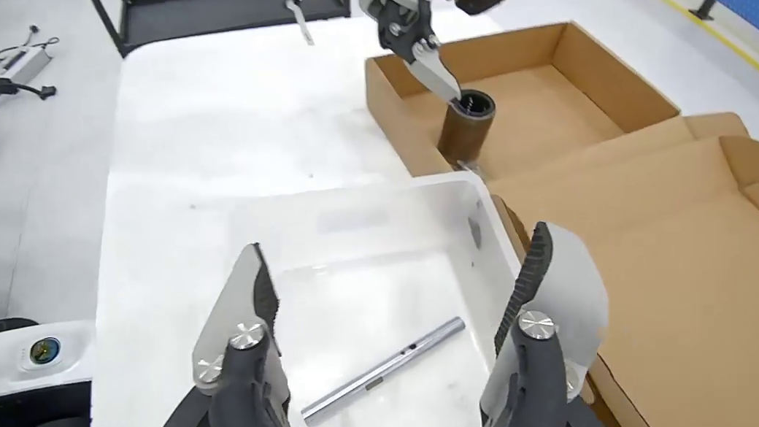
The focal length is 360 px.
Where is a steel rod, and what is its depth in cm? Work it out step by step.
Location: (381, 370)
Opposite edges: (304, 418), (464, 321)
Size in pixels = √((464 - 304)² + (418 - 321)²) = 187 px
Actual size ≈ 14.8 cm
Depth = focal length × actual size / size in pixels = 360 × 14.8 / 187 = 28.5 cm
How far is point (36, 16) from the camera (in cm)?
193.4
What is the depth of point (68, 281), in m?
1.09
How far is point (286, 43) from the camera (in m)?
0.54
